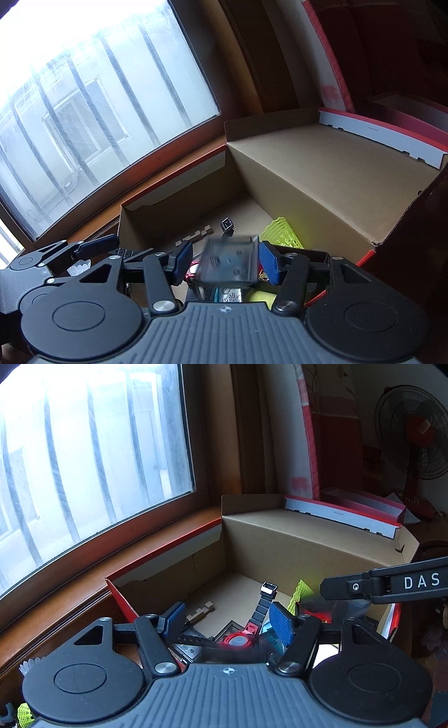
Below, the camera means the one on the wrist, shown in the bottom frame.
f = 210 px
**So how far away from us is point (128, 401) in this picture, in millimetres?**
395 millimetres

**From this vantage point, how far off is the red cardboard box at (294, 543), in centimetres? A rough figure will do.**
31 centimetres

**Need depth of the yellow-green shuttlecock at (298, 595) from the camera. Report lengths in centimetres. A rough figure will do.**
30 centimetres

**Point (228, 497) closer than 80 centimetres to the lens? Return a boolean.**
True

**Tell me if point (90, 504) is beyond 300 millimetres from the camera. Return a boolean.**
True

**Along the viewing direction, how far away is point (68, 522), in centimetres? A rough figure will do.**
39 centimetres

